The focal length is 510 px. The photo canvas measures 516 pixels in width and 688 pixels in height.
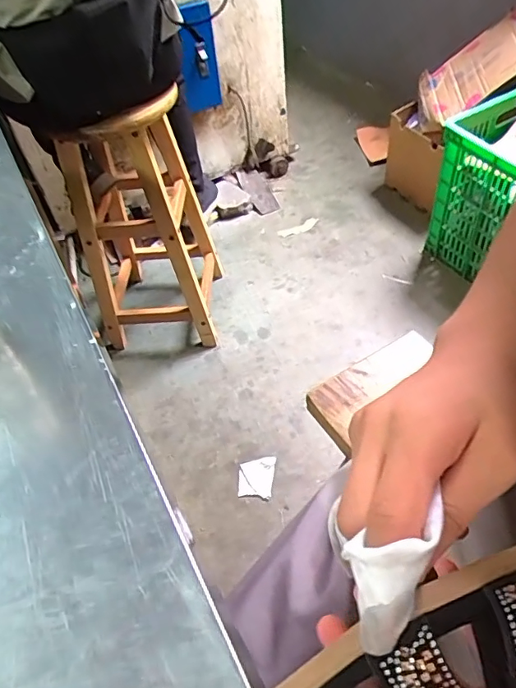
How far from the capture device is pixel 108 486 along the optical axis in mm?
291

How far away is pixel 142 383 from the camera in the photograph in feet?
4.125

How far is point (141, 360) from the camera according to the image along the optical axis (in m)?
1.323

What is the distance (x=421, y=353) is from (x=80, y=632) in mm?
475

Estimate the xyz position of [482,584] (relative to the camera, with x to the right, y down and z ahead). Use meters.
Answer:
(0.096, 0.103, 0.215)

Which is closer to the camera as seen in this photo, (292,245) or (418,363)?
(418,363)

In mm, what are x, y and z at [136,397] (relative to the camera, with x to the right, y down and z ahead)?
(-295, 131, 1230)

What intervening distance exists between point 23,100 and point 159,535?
0.801 meters

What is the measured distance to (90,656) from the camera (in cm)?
23.8

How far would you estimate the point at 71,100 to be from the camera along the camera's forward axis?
2.713 feet

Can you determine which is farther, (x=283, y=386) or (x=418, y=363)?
(x=283, y=386)

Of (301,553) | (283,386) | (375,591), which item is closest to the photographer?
(375,591)

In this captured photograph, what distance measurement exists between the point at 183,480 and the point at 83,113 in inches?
29.26

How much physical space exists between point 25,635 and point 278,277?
1306 millimetres

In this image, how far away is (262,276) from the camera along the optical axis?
150.1 centimetres

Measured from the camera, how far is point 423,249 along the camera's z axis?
151.2 cm

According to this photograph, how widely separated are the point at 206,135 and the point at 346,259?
1.928ft

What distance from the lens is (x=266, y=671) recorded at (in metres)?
0.357

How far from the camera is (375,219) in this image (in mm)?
1655

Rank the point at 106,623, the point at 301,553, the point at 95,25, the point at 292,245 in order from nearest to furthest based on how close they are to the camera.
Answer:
the point at 106,623, the point at 301,553, the point at 95,25, the point at 292,245

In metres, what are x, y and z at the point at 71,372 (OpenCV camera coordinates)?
(-0.129, 0.020, 0.350)

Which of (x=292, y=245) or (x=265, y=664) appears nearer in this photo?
(x=265, y=664)

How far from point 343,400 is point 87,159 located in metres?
0.872
